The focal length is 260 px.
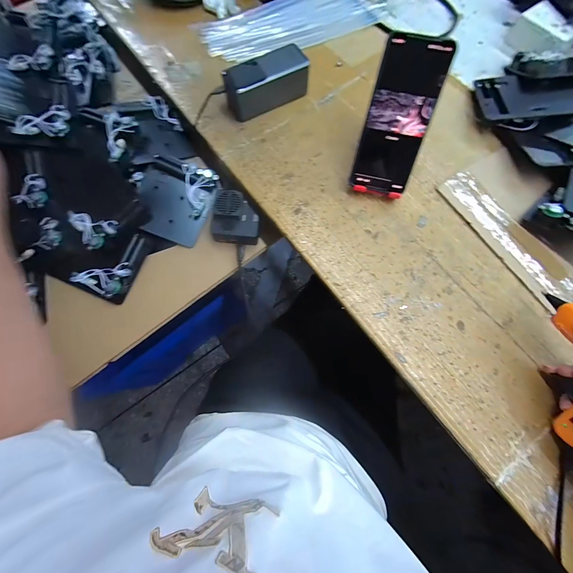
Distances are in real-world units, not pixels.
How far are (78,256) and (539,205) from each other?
0.646 meters

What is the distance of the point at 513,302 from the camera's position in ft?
1.104

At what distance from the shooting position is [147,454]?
103.0 cm

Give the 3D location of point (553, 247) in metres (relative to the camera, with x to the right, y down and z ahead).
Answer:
(0.352, -0.051, 0.347)

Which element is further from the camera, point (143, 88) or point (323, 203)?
point (143, 88)

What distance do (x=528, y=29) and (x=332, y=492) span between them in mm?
779

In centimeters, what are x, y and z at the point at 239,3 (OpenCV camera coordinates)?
(-8.8, -53.4, 49.5)

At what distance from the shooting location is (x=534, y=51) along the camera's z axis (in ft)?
1.460

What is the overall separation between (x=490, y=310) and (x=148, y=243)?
0.487 metres

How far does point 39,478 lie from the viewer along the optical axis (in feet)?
0.584

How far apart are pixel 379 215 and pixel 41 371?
1.415 feet

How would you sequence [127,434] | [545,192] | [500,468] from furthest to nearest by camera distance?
[127,434], [545,192], [500,468]

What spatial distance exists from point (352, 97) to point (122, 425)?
1.253 m

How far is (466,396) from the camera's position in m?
0.306

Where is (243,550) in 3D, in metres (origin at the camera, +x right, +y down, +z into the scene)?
(-0.028, 0.170, 0.169)

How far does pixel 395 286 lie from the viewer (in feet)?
1.136

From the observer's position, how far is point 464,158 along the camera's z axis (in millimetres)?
402

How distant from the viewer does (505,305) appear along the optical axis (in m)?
0.336

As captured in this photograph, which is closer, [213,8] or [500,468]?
[500,468]

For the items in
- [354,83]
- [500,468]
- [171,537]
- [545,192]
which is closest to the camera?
[171,537]

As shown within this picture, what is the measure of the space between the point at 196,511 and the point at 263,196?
355 millimetres

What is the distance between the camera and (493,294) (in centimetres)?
33.8
